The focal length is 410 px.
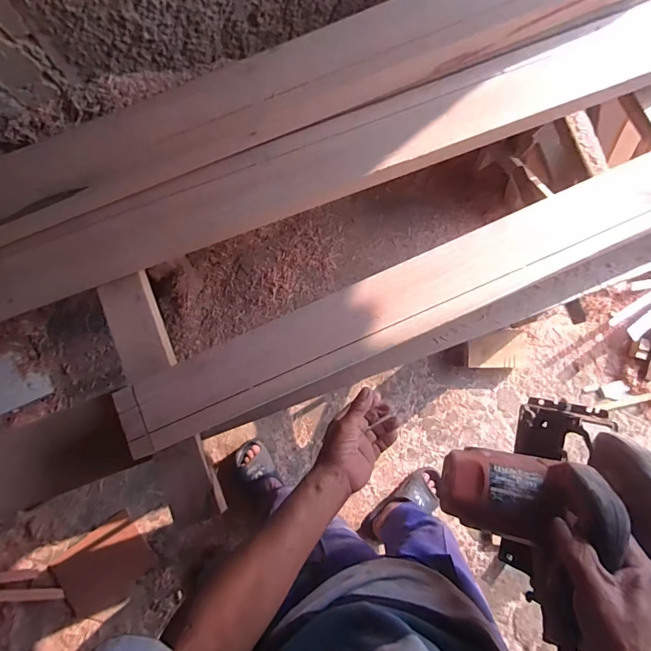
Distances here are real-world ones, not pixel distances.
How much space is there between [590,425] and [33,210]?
2.797 feet

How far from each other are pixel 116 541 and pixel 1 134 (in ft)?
3.91

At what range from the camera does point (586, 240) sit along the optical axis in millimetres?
612

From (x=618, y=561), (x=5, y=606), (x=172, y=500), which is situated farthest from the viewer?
(x=5, y=606)

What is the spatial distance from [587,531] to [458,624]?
0.17 m

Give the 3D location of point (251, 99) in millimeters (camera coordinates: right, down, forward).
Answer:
(-114, -350, 633)

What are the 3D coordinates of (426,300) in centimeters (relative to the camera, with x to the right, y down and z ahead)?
(15.6, -3.8, 62.7)

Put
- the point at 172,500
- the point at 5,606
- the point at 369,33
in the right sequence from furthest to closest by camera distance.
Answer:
1. the point at 5,606
2. the point at 172,500
3. the point at 369,33

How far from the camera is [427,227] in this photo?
1.44 meters

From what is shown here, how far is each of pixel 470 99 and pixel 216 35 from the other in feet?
1.68

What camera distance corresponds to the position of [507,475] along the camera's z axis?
462 mm

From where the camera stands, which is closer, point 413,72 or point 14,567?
point 413,72

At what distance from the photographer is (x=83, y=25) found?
2.253 feet

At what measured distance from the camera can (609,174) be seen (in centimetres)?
63.0

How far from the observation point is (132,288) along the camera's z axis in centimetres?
71.3

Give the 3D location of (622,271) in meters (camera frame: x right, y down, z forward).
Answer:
(0.510, -0.092, 0.703)

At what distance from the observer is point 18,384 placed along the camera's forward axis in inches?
53.05

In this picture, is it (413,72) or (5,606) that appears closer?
(413,72)

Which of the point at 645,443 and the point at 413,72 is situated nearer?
the point at 413,72

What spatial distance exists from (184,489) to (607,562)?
0.58 metres

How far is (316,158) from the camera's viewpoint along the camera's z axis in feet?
2.18

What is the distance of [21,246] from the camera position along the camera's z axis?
65.0cm

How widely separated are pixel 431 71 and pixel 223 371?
0.57 m
